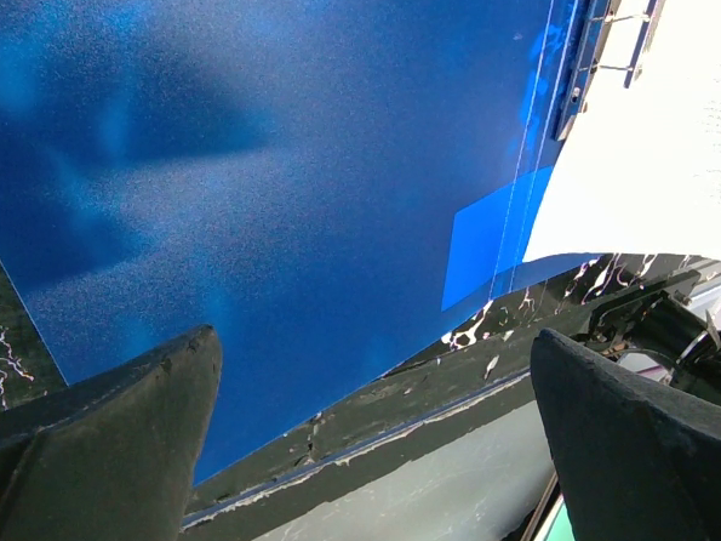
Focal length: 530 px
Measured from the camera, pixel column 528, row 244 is 13.4 in away.
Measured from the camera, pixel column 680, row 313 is 19.8 in away.
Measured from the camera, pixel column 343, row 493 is 15.7 in away.
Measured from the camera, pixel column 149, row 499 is 4.2 in away.
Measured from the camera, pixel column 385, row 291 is 11.3 in away.
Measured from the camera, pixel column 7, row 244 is 6.7 in away.
